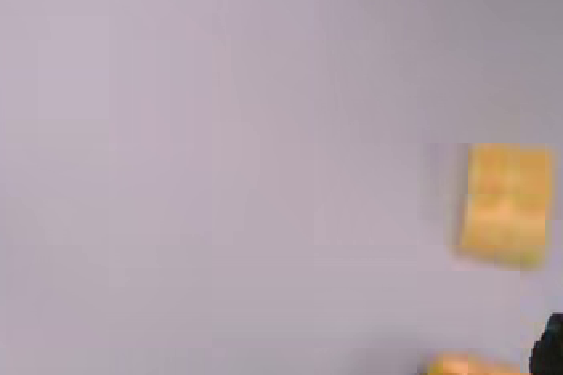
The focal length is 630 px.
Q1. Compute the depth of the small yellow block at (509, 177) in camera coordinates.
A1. 26.0 centimetres, roughly.

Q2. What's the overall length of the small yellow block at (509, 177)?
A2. 4.9 centimetres end to end.

